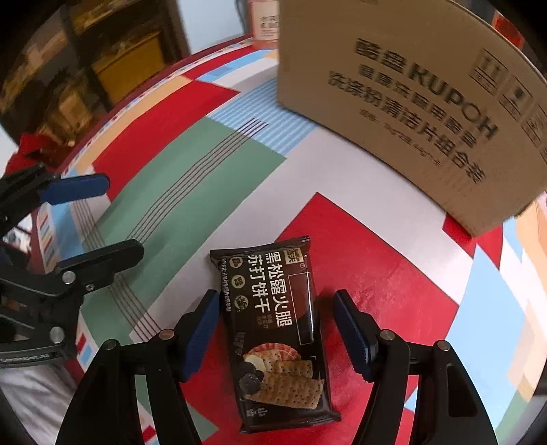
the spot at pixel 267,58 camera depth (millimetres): 242
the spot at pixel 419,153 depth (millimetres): 120
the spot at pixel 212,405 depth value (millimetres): 100
